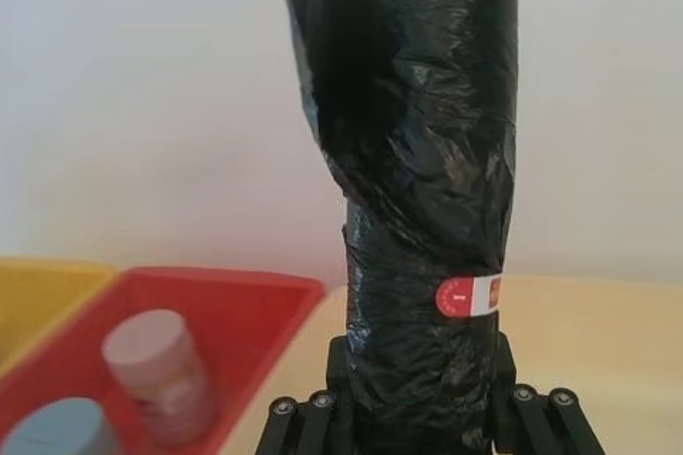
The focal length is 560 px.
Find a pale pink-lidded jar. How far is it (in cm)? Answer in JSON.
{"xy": [151, 356], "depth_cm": 34.5}
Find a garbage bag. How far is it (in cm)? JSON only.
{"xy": [403, 40], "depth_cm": 11.0}
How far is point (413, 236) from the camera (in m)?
0.123
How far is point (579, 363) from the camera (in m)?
0.382
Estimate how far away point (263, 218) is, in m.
0.501
